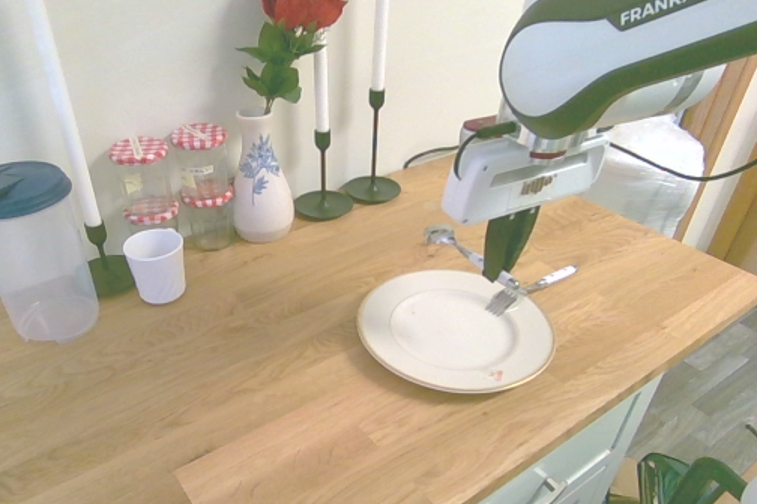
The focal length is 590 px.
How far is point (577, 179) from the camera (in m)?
0.635
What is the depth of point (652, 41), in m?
0.361
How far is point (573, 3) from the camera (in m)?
0.397
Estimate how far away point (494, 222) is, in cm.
64.2
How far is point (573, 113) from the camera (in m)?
0.415
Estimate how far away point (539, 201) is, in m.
0.625
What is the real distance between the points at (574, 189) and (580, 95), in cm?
26.0
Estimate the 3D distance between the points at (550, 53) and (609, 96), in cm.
5.0
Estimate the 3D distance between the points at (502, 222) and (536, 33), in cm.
24.1
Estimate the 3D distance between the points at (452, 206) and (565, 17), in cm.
20.9
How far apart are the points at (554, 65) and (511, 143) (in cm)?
16.9
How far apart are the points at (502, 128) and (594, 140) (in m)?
0.111
